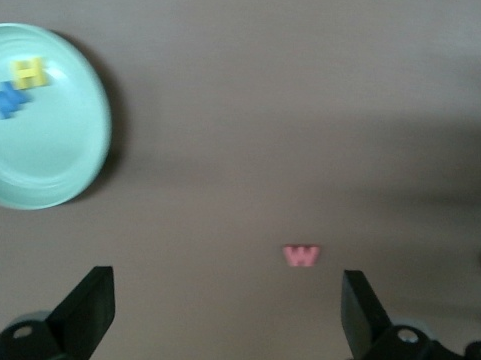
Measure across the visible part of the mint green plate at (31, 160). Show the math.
Physical size ≈ 20.0 cm
Edges: (20, 24), (20, 208)
Size in pixels = 208 − 24 = 184 px
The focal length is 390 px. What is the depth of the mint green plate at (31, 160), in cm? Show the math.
Depth = focal length × physical size / size in pixels = 390 × 20.0 / 184 = 42.4 cm
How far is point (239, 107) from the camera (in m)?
0.414
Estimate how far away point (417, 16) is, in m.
0.382
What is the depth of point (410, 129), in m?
0.404
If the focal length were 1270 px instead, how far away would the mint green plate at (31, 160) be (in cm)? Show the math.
Depth = focal length × physical size / size in pixels = 1270 × 20.0 / 184 = 138.0 cm
